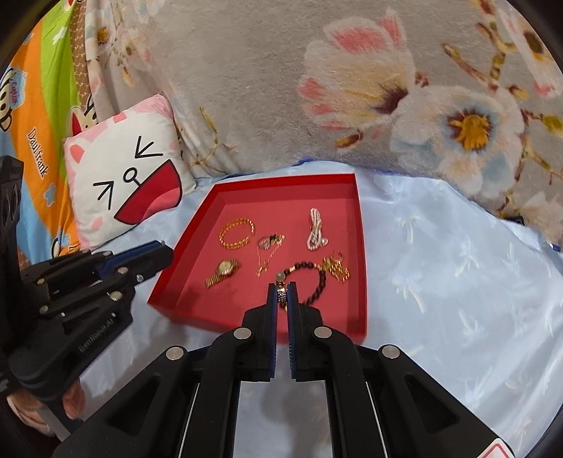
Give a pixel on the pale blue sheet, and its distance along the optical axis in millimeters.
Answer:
[440, 282], 207 millimeters

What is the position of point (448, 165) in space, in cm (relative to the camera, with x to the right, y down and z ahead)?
(24.6, -10.7, 24.3)

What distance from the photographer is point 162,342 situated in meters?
0.223

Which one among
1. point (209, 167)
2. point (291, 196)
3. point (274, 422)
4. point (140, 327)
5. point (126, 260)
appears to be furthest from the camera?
point (209, 167)

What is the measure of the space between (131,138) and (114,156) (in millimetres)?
59

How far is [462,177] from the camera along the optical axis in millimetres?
239

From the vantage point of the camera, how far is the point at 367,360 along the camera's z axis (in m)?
0.065

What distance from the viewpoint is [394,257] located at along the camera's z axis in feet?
0.821

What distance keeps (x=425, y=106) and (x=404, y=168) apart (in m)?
0.116

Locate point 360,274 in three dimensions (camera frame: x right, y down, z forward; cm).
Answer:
(8.6, 4.1, 22.8)

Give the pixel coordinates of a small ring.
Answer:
[282,294]

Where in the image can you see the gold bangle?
(236, 233)

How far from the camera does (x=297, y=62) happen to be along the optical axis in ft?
0.782

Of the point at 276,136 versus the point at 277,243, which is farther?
the point at 276,136

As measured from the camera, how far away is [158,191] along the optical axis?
440 mm

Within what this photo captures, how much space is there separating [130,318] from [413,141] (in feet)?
1.205

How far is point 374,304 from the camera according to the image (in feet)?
0.728

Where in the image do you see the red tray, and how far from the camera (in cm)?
(361, 247), 23.3 cm

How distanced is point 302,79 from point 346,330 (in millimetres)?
337

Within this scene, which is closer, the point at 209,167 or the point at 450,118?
the point at 450,118

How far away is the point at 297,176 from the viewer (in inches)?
13.15
